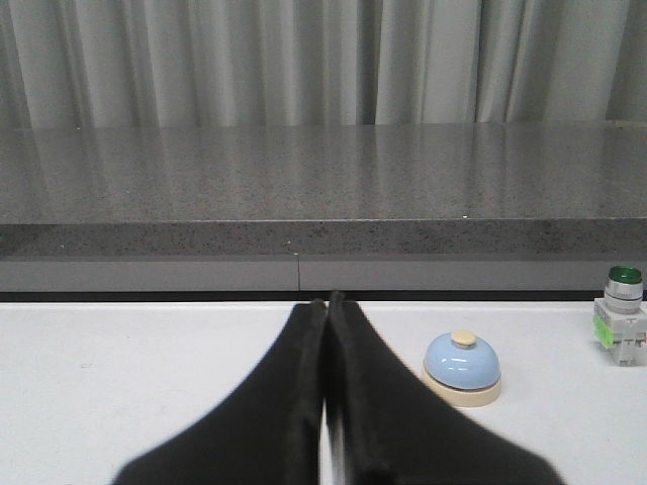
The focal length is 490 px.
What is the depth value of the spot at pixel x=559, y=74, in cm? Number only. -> 110.8
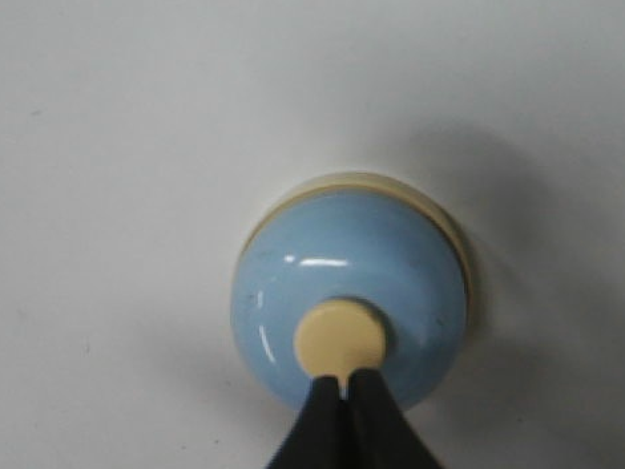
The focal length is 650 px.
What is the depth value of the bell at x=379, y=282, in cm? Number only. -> 14.1
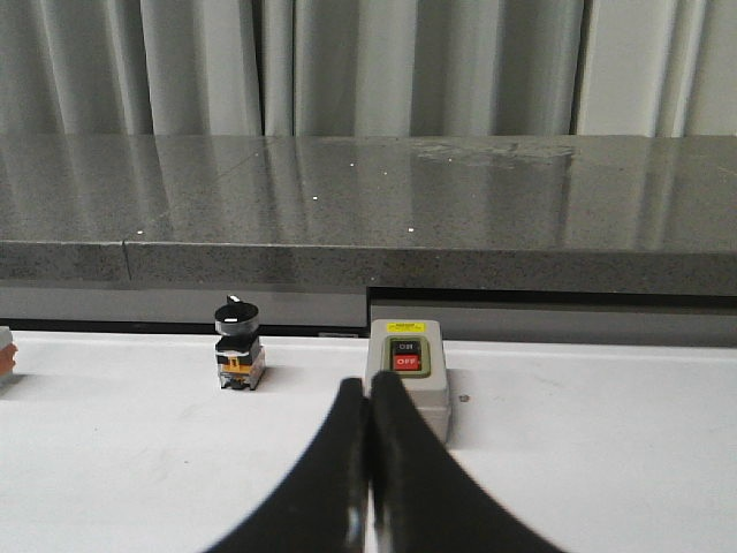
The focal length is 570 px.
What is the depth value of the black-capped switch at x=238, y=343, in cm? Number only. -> 45.0
